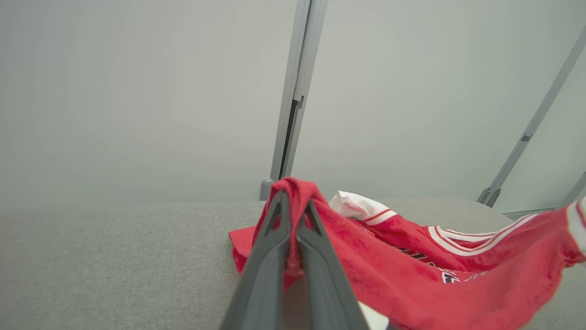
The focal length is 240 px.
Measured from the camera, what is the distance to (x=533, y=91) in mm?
891

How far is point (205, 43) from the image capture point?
55.0 cm

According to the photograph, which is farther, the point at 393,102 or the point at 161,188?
the point at 393,102

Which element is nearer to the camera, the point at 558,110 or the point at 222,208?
the point at 222,208

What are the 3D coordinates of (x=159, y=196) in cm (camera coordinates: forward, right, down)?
(68.1, -37.9, 8.9)

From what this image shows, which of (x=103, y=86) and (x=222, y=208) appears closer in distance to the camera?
(x=222, y=208)

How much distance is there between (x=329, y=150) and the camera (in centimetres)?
77.2

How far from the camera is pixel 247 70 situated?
601 mm

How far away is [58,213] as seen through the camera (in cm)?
33.1

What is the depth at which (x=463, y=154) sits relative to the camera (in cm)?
94.5

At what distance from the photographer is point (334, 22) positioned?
23.84 inches

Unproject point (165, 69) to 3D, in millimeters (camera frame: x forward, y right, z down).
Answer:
(550, -283, -214)

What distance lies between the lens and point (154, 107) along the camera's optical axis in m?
0.579

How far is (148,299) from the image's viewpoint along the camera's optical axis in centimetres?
22.9

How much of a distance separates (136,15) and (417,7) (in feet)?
2.193

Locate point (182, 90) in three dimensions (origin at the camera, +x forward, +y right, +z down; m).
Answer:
(0.579, -0.260, -0.174)

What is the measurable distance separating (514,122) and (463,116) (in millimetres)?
295

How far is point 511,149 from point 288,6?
110.8cm

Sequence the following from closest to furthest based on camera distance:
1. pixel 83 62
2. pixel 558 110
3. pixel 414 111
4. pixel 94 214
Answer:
pixel 94 214, pixel 83 62, pixel 414 111, pixel 558 110

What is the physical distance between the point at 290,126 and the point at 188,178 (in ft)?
1.069

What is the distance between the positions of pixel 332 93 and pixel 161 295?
24.04 inches

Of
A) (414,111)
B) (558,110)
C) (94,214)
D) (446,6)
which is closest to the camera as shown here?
(94,214)

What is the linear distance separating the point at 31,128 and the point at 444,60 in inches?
42.91
